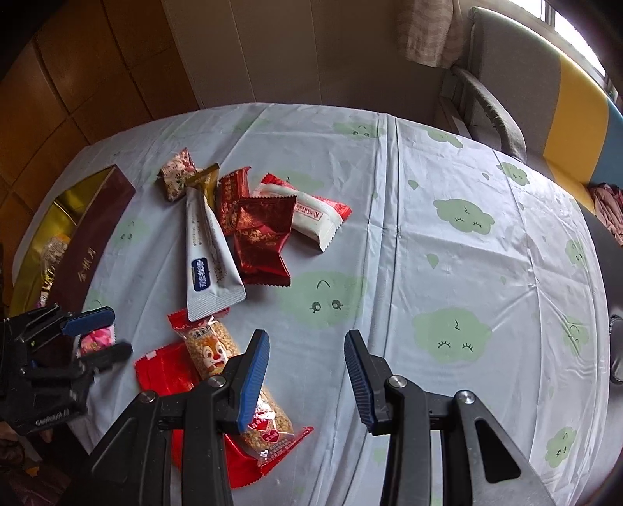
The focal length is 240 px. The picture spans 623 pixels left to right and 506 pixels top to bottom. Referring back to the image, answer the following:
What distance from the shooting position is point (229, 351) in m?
0.134

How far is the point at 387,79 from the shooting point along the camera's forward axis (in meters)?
0.812

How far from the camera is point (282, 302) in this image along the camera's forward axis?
0.172 meters

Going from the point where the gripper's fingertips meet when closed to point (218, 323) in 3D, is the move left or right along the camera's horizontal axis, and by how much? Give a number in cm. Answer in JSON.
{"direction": "left", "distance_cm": 5.8}

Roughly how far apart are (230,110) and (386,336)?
41.3 centimetres

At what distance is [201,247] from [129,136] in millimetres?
498

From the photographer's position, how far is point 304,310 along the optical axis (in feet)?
0.551

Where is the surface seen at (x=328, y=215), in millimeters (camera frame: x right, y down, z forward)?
(18, -46, 188)

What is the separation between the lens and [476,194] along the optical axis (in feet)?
0.674

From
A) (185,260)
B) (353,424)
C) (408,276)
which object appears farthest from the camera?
(185,260)

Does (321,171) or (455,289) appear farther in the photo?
(321,171)

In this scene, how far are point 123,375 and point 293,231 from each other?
0.201m

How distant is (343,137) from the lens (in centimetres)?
25.6

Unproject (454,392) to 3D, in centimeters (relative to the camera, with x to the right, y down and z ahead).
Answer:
(10.5, 8.6, 13.0)

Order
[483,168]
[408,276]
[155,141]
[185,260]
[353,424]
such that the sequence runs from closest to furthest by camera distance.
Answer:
[353,424] → [408,276] → [185,260] → [483,168] → [155,141]

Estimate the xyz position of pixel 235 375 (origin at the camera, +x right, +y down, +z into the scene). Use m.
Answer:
(-0.026, 0.038, 0.080)

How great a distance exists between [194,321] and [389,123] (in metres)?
0.326

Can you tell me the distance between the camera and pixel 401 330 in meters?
0.155

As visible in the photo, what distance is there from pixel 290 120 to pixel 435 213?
0.231m

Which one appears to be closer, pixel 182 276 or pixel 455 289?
pixel 455 289

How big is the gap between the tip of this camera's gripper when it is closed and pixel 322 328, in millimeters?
34

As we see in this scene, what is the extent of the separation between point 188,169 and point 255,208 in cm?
12.4

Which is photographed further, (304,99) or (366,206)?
(304,99)

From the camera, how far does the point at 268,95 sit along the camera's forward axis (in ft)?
3.520

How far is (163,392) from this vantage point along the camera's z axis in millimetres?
131

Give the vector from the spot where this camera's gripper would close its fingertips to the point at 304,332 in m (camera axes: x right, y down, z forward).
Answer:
(-0.002, 0.005, 0.032)

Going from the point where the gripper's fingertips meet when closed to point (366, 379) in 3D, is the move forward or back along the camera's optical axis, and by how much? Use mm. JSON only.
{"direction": "back", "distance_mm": 49}
